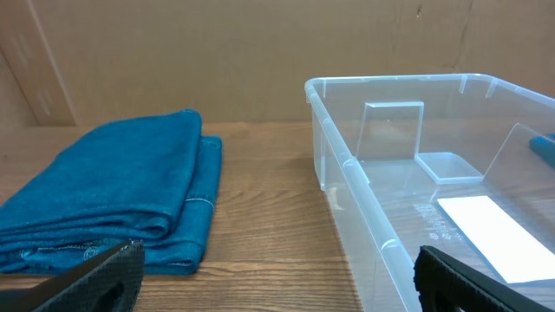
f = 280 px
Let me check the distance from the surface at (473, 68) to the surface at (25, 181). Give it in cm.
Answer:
Roughly 82.8 cm.
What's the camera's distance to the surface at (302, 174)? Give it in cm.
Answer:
Roughly 43.5 cm.
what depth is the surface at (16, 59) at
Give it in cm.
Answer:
Roughly 54.1 cm.
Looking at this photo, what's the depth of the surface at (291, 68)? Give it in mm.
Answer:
Roughly 562 mm.
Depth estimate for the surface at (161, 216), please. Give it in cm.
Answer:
Roughly 27.8 cm.
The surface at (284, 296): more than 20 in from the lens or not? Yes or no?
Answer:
No.
